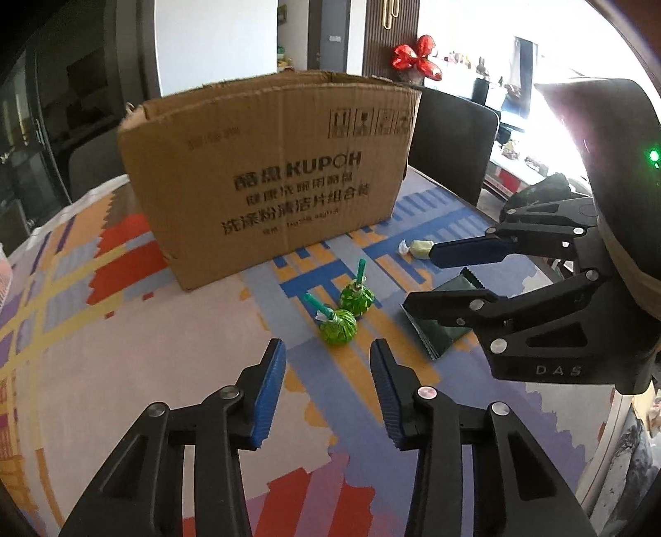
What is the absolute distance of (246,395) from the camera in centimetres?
7.8

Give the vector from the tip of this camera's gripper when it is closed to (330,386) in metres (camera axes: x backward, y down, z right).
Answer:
(-0.029, 0.035, 0.002)

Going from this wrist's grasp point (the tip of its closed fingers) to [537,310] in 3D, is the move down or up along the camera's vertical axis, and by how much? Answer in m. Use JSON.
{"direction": "up", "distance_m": 0.023}

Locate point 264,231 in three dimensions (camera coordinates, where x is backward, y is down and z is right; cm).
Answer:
(-20.0, -4.0, -5.1)

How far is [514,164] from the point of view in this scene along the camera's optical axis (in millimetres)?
1539

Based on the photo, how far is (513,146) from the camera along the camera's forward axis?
5.057ft

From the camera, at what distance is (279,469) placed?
12.1 cm

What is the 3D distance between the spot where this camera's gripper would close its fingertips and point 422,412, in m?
0.068

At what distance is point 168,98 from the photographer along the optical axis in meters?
0.171

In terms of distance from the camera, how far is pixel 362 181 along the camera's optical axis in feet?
0.693

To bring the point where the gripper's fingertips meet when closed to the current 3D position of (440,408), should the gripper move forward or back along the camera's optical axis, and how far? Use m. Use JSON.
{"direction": "back", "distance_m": 0.064}

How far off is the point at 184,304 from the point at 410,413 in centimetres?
19.7

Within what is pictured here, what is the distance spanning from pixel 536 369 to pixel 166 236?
0.712 feet

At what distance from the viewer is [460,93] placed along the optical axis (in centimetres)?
246.2

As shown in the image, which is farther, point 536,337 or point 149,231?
point 149,231

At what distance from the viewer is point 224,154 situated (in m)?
0.134

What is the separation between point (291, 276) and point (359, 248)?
73mm

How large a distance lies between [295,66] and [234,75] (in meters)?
2.646

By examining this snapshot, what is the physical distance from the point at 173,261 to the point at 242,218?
2.53 inches

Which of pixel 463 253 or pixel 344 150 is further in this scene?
pixel 344 150

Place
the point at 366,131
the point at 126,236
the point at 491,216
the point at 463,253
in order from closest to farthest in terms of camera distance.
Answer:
the point at 463,253, the point at 366,131, the point at 126,236, the point at 491,216

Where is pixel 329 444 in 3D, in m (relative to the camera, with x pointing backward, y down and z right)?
(-0.133, 0.101, 0.001)

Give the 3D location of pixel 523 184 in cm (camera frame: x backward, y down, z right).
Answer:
(-133.3, -70.1, 142.2)

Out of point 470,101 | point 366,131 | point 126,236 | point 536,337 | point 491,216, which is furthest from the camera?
point 491,216

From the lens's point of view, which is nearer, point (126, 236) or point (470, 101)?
point (126, 236)

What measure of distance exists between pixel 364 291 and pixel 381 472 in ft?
0.415

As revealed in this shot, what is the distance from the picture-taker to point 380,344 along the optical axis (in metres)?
0.110
